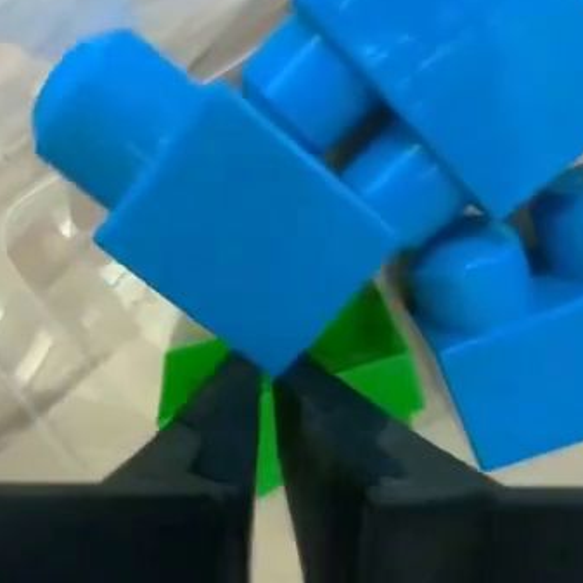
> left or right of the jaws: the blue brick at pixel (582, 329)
right
